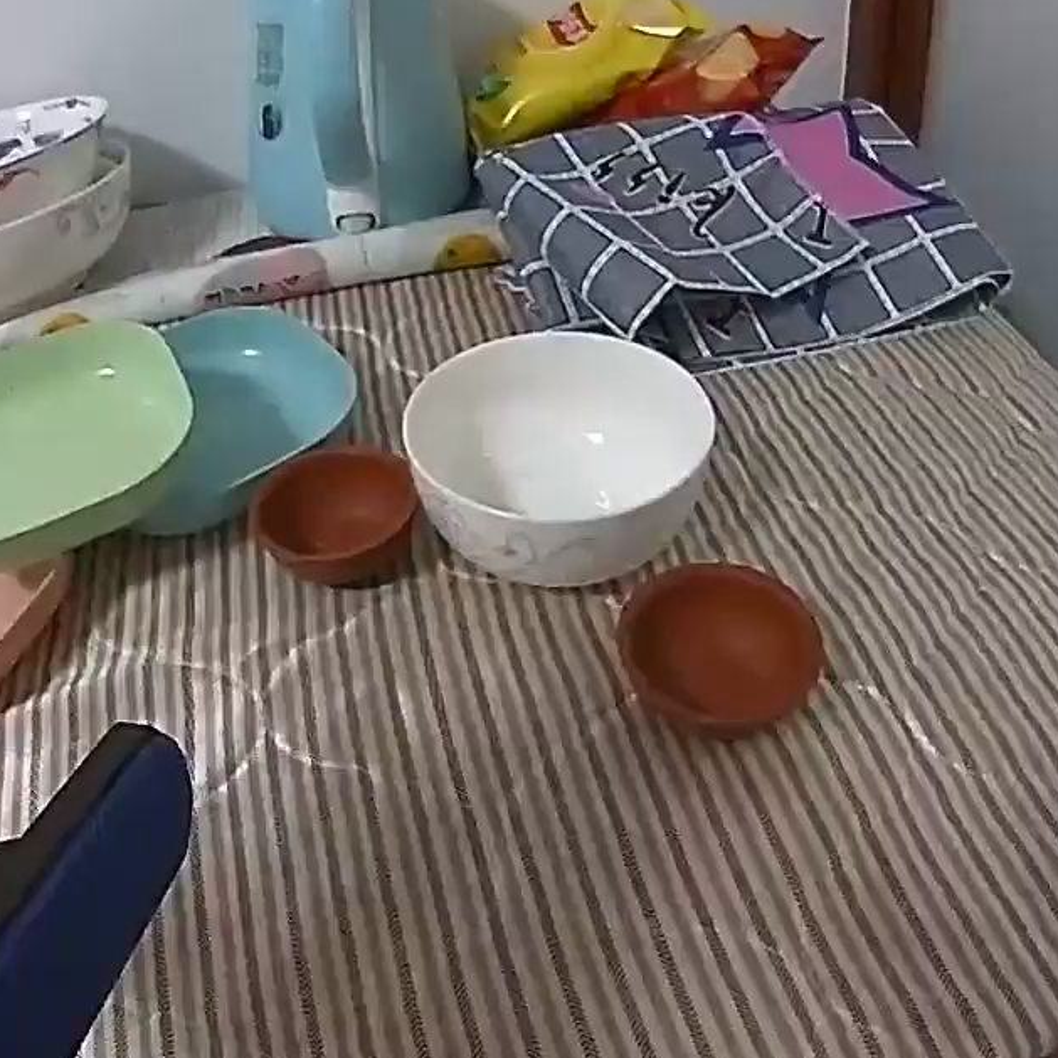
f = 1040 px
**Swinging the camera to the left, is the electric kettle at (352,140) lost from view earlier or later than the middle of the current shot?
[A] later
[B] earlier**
A

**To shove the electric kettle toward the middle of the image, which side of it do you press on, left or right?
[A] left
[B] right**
A

